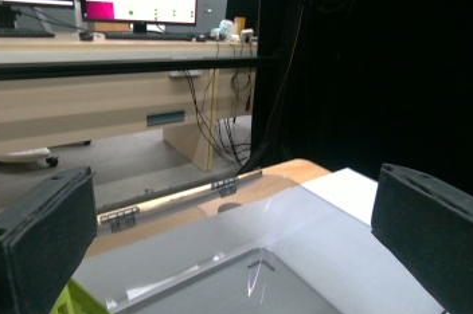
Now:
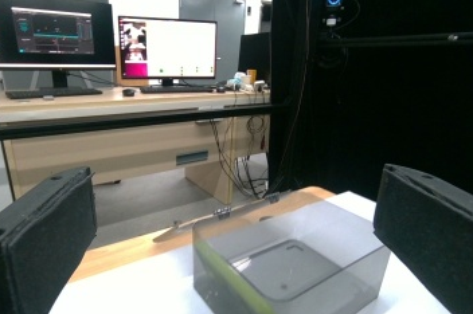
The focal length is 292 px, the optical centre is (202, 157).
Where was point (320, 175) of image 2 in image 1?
[311, 141]
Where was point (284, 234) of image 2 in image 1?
[249, 237]
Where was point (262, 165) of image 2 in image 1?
[247, 129]
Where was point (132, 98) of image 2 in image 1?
[91, 43]
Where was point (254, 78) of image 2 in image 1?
[242, 27]
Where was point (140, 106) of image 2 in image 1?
[101, 53]
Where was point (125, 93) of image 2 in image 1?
[82, 36]
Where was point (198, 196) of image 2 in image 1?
[175, 161]
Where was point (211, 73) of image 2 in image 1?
[191, 18]
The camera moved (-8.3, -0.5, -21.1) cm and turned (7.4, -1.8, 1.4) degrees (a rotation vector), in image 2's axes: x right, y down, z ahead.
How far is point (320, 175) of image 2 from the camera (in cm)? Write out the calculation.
Same point in image 1: (311, 141)
Lens distortion: small
Without the rotation = (311, 141) rotated by (-7.4, 1.8, -1.4) degrees = (322, 176)
Shift in x = 322 - 320 = 2 px, too small to triangulate
Depth by eye ≈ 173.4 cm
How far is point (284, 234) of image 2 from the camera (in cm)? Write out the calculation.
Same point in image 1: (249, 237)
Lens distortion: small
Without the rotation = (249, 237) rotated by (-7.4, 1.8, -1.4) degrees = (263, 279)
Shift in y = 279 - 234 = 45 px
Pixels from centre = 279 - 157 = 122 px
Depth = (focal length × move down - pixels from centre × move ahead) / shift = (292 × (-0.5) - 122 × (-21.1)) / 45 = (-146 - (-2574.2)) / 45 = 2428.2 / 45 = 54.0 cm
